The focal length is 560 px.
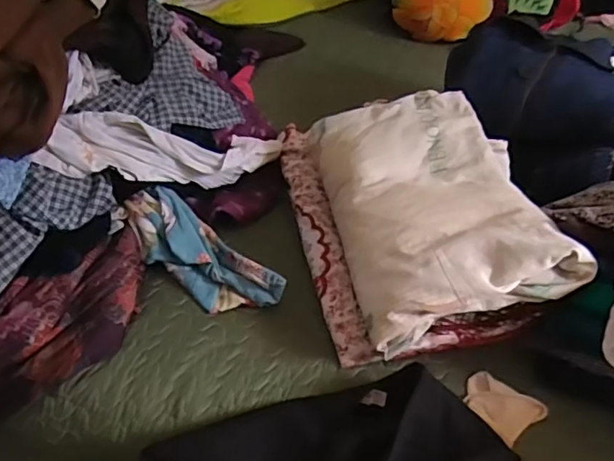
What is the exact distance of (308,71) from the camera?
131.8cm

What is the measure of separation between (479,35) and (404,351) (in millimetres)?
625

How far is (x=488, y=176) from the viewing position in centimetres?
76.0

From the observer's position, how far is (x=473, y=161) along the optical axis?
2.548 ft

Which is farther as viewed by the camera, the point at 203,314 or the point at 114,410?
the point at 203,314

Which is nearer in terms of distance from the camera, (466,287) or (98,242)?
(466,287)

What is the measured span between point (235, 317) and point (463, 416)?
294mm

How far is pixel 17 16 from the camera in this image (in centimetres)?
68.4

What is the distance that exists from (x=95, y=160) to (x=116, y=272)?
15.7 centimetres

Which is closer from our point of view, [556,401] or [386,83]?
[556,401]

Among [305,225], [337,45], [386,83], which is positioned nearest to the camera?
[305,225]

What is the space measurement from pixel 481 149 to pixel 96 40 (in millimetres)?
556

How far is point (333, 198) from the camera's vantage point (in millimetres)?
763

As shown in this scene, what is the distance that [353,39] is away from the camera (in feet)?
4.85

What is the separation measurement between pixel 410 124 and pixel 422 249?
0.26 m

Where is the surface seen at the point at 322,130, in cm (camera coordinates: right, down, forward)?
(2.3, -15.1, 84.4)

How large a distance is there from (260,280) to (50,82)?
344 mm

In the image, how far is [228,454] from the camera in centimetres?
57.0

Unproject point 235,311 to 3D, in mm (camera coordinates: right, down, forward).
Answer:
(-90, 102, 705)

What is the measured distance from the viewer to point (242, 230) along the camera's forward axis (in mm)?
816

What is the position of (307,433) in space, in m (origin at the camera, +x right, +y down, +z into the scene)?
(0.001, 0.200, 0.550)

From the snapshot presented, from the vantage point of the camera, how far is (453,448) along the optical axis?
546 millimetres

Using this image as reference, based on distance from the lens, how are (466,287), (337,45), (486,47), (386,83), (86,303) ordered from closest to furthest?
(466,287) < (86,303) < (486,47) < (386,83) < (337,45)
